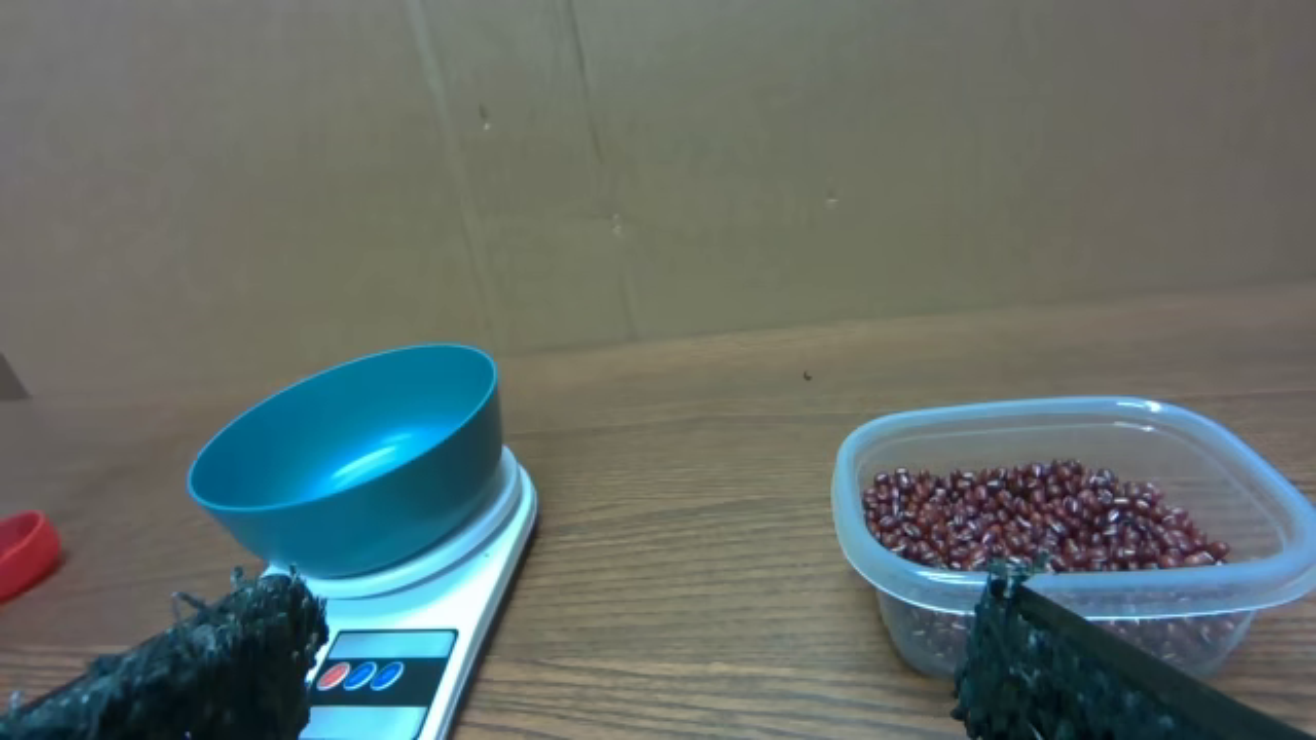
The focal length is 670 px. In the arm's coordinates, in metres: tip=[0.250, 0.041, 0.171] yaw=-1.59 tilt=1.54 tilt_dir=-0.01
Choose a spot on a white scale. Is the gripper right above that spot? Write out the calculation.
White scale: pixel (414, 613)
Going straight down, the gripper lands: below the picture
Gap right in the picture ≈ -0.152 m
Gap up in the picture ≈ 0.173 m
Picture right, in the arm's axes = (cos(yaw), sin(yaw)) = (cos(-1.59), sin(-1.59)) = (-0.019, -1.000)
Picture up, in the arm's axes = (-sin(yaw), cos(yaw)) = (1.000, -0.019)
Move = gap right · picture right + gap up · picture up = -0.152 · (-0.019, -1.000) + 0.173 · (1.000, -0.019) = (0.176, 0.149) m
Goal = tip + move = (0.250, 0.041) + (0.176, 0.149) = (0.426, 0.190) m
Length of the move = √(0.176² + 0.149²) = 0.231 m
Lined up (within 0.02 m)? 0.231 ≥ 0.02, so no
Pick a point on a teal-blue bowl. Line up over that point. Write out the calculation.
Teal-blue bowl: pixel (350, 424)
Going straight down, the gripper lands: below the picture
Gap right in the picture ≈ -0.226 m
Gap up in the picture ≈ 0.303 m
Picture right, in the arm's axes = (cos(yaw), sin(yaw)) = (cos(-1.59), sin(-1.59)) = (-0.019, -1.000)
Picture up, in the arm's axes = (-sin(yaw), cos(yaw)) = (1.000, -0.019)
Move = gap right · picture right + gap up · picture up = -0.226 · (-0.019, -1.000) + 0.303 · (1.000, -0.019) = (0.307, 0.220) m
Goal = tip + move = (0.250, 0.041) + (0.307, 0.220) = (0.557, 0.261) m
Length of the move = √(0.307² + 0.220²) = 0.378 m
Lined up already (within 0.02 m)? 0.378 ≥ 0.02, so no
